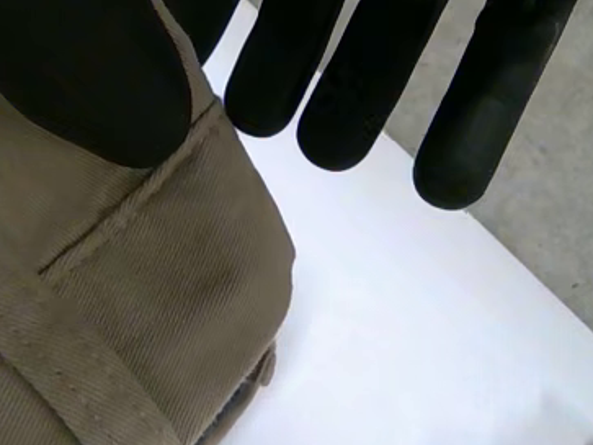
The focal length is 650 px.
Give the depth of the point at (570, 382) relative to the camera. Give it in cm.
The depth is 46 cm.
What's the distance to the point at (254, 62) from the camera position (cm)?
Somewhere near 13 cm.
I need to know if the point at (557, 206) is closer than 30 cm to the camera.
No.
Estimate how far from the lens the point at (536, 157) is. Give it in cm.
About 58 cm.
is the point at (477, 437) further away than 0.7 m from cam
No.
